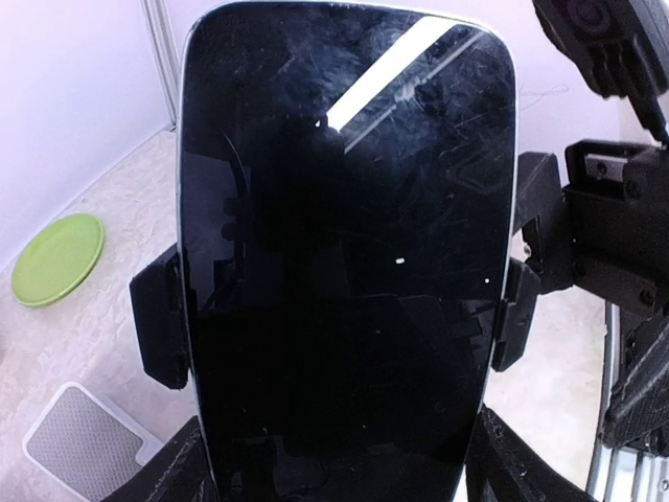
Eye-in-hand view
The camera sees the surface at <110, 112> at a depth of 504 mm.
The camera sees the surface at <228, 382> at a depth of 74 mm.
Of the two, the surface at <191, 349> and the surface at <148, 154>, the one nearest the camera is the surface at <191, 349>.
